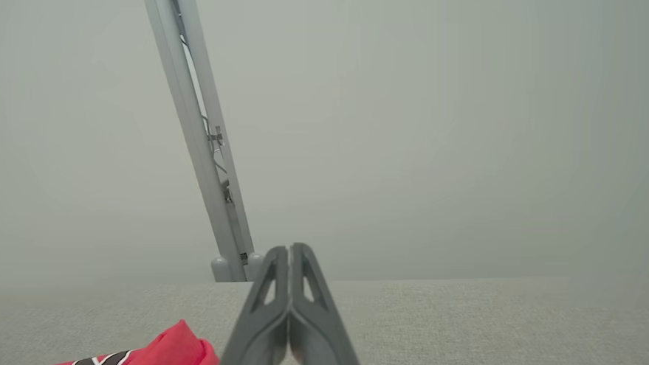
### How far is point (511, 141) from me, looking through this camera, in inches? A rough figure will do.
Around 23 inches.

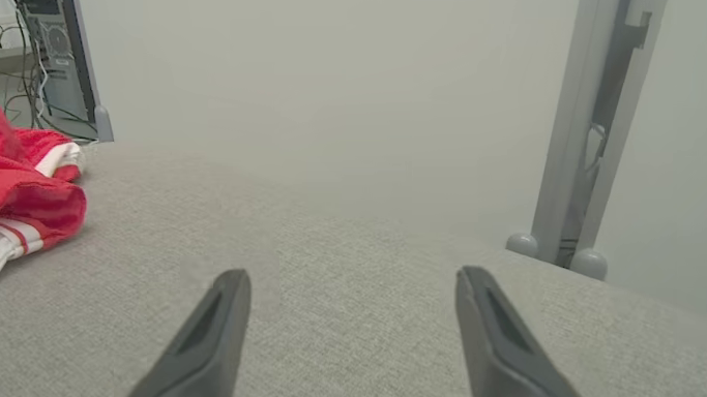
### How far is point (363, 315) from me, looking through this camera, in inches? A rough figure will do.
Around 10 inches.

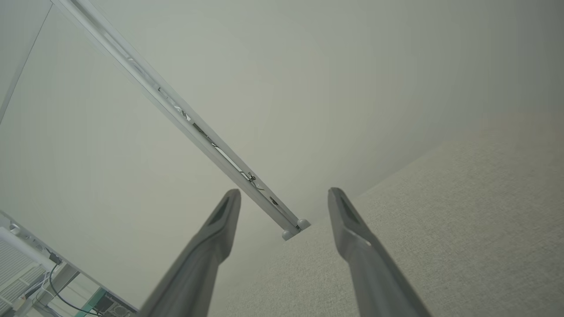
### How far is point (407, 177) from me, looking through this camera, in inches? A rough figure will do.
Around 15 inches.

